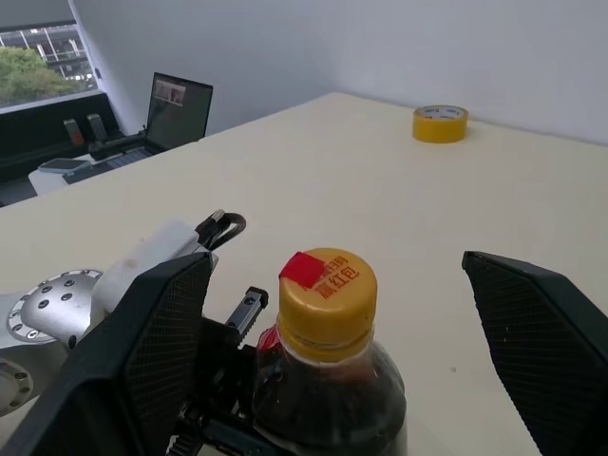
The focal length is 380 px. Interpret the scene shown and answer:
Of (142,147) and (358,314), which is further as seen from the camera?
(142,147)

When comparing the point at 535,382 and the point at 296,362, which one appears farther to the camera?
the point at 296,362

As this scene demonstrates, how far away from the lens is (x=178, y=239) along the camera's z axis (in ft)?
0.515

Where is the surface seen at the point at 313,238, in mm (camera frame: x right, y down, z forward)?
(17, 12, 439)

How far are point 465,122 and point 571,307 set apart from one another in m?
0.622

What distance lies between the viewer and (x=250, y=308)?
9.55 inches

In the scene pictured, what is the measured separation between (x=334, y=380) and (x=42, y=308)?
18.8 cm

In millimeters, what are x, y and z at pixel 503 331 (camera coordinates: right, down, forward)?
(47, 23, 85)

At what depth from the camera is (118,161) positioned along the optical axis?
0.922m

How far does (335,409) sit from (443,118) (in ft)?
1.974

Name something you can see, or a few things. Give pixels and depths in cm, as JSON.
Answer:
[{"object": "yellow-orange cap", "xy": [327, 290], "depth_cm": 9.7}]

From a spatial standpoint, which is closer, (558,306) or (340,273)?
(558,306)

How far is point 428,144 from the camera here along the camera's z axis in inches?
25.15

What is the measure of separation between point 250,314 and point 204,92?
0.844m

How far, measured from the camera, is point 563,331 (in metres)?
0.066

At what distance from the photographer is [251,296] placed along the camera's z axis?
9.94 inches

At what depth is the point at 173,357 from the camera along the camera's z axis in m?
0.076

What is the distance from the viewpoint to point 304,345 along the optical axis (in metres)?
0.100
